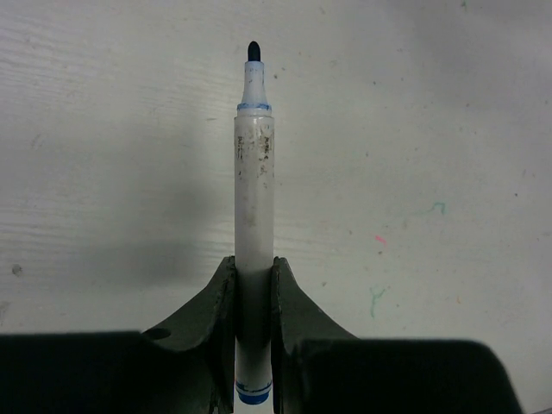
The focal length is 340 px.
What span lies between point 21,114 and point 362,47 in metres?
0.189

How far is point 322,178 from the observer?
0.712ft

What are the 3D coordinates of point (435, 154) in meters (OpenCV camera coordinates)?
(0.117, -0.042, 0.254)

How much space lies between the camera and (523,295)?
34.1 centimetres

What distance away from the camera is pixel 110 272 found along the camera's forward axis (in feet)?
0.574

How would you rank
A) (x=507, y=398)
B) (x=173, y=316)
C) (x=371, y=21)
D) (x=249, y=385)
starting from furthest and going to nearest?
(x=371, y=21) > (x=249, y=385) > (x=173, y=316) > (x=507, y=398)

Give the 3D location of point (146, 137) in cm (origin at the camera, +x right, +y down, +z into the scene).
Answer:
(-6.9, -3.7, 17.0)

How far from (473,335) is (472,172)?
159mm

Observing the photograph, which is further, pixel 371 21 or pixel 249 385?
pixel 371 21

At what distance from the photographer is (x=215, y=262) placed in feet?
0.648

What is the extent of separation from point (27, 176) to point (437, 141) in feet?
0.847

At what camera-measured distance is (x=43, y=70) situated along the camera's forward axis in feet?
0.487

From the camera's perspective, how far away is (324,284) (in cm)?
23.4

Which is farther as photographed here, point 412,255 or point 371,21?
point 412,255

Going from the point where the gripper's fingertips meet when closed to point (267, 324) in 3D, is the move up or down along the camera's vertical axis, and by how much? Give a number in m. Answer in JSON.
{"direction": "down", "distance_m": 0.018}

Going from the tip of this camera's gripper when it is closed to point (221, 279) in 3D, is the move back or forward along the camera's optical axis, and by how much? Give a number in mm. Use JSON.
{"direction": "back", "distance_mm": 33}

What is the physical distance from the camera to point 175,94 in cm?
17.2

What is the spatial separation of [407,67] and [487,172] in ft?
0.401

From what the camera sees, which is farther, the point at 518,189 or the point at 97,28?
the point at 518,189

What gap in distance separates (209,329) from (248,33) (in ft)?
0.529

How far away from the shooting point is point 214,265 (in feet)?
0.648

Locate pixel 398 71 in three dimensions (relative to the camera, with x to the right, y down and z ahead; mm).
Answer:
(79, -94, 226)

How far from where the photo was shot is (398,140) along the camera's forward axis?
237 mm

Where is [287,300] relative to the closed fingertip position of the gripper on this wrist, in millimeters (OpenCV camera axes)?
(10, 2, -51)

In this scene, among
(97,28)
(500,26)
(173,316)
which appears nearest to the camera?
(173,316)

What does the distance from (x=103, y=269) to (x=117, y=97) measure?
0.287 feet

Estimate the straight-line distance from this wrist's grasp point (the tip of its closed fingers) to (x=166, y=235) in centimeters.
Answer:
6.6
